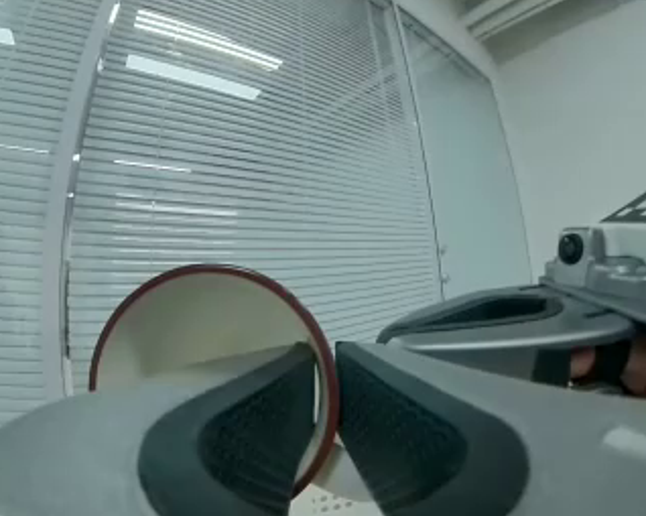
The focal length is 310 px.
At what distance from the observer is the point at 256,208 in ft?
2.262

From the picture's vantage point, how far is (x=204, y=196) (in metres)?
0.617

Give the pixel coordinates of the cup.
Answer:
(202, 342)

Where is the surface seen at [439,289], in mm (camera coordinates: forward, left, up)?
(1068, -414, -121)

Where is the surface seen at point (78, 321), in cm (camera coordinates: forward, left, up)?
(46.2, 42.2, -12.8)

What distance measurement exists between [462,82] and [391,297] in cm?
137.4

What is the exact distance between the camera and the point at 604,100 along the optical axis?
1369mm

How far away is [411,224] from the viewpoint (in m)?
1.014

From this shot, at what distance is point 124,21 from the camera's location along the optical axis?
0.496 metres

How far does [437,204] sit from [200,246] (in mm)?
879

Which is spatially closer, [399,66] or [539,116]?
[399,66]

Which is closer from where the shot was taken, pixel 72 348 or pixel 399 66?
pixel 72 348

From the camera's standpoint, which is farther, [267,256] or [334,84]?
[334,84]

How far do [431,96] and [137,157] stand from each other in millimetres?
1233

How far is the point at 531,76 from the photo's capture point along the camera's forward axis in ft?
5.613

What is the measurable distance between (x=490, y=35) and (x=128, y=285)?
8.641 feet

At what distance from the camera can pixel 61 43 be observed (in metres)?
0.420

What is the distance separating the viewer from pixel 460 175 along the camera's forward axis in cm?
126.1
